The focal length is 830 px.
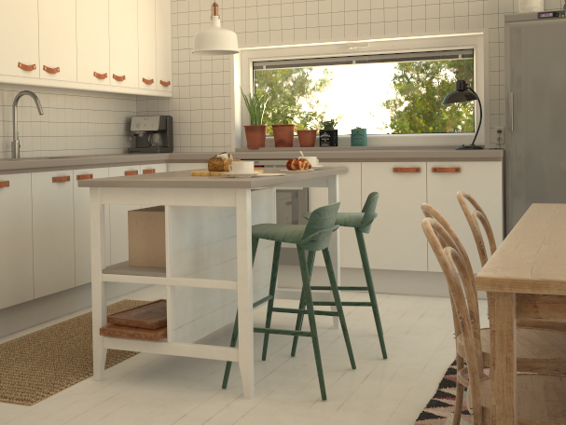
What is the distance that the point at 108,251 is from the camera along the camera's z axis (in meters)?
5.19

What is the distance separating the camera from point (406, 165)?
5337mm

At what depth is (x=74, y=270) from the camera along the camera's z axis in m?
4.83

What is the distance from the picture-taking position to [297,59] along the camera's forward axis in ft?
20.6

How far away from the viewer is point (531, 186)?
5136 mm

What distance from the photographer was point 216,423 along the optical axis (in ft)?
9.96

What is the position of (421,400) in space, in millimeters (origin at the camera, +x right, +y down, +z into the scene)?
(534, 725, 3321)

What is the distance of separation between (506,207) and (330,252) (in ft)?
4.43

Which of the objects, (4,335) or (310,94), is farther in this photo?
(310,94)

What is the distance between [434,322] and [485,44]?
207 cm

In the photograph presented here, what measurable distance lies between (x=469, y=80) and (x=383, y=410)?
329 cm

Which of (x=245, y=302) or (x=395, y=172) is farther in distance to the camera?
(x=395, y=172)

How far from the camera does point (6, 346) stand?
13.4 ft

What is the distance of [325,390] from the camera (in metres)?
3.43

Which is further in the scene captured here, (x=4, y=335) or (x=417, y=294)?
(x=417, y=294)

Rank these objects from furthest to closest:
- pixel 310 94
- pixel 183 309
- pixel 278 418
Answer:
pixel 310 94, pixel 183 309, pixel 278 418

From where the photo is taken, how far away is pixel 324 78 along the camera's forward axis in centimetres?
622

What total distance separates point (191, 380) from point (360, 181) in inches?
89.8

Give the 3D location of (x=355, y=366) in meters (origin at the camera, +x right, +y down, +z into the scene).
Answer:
(0.32, 0.68, 3.73)

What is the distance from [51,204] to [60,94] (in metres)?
1.27

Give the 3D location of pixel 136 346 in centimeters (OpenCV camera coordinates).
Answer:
(-61, 56, 348)

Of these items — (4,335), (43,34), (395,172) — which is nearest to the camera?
(4,335)

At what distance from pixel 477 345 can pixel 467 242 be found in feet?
10.4
